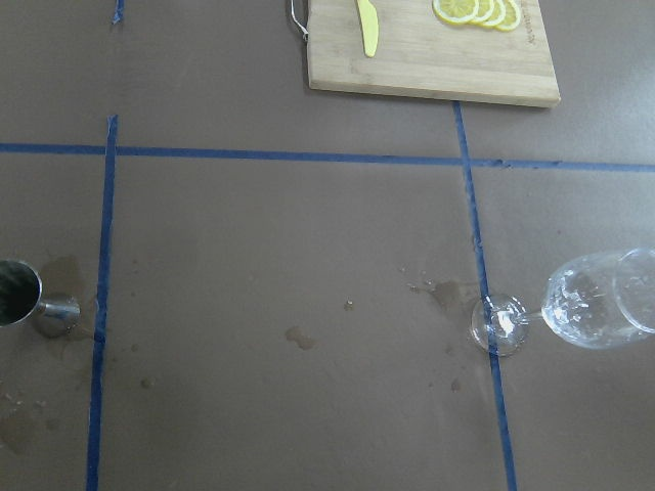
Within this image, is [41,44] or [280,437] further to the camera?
[41,44]

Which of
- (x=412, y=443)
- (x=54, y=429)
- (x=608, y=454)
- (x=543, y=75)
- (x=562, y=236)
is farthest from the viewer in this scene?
(x=543, y=75)

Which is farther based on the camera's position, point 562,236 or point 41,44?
point 562,236

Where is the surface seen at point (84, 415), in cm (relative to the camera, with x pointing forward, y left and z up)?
(41.9, 21.5, -14.8)

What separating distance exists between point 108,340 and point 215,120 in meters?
0.25

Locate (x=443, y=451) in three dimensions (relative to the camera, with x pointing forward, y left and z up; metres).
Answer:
(0.478, -0.116, -0.204)

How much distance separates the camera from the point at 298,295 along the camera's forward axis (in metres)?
0.49

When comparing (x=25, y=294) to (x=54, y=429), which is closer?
(x=25, y=294)

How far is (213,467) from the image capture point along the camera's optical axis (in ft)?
1.41

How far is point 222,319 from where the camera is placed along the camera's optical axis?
0.47 m

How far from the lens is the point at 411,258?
0.53 m

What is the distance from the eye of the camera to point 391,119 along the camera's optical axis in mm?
571

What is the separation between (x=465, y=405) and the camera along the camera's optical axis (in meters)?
0.49

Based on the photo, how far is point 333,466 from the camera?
45.2cm

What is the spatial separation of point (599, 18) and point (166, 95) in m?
0.63

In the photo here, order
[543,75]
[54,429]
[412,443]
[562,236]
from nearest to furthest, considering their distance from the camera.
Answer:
1. [54,429]
2. [412,443]
3. [562,236]
4. [543,75]

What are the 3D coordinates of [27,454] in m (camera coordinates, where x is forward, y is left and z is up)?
(0.402, 0.256, -0.176)

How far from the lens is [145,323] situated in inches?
17.73

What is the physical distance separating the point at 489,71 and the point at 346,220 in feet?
0.92

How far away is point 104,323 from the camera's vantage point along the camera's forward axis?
1.452 feet

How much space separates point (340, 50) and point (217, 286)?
312 millimetres

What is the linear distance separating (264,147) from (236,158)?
33mm

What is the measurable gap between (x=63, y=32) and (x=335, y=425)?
50.2cm
